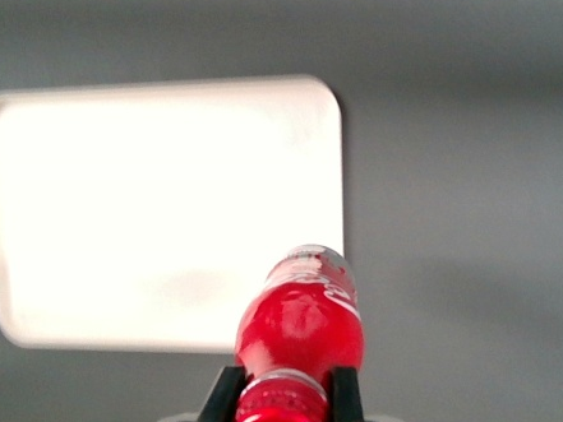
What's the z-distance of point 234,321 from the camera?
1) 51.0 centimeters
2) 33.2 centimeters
1
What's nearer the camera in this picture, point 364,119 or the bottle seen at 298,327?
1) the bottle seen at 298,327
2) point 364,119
1
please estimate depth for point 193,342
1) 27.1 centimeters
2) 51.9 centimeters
2
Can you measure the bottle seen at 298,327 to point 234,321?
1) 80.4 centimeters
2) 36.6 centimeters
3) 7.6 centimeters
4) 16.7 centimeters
2
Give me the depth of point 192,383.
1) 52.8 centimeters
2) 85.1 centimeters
1
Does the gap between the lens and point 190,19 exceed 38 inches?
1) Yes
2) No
2
